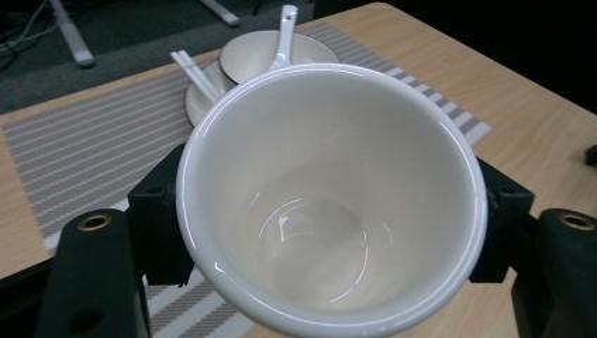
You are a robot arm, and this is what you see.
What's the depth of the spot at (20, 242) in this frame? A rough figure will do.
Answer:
23 centimeters
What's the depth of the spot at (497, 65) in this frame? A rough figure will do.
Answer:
48 centimeters
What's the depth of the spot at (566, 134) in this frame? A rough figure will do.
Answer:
39 centimeters
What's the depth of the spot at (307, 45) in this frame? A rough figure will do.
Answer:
32 centimeters
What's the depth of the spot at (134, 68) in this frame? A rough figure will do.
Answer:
145 centimeters
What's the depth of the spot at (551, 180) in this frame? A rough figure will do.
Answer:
33 centimeters
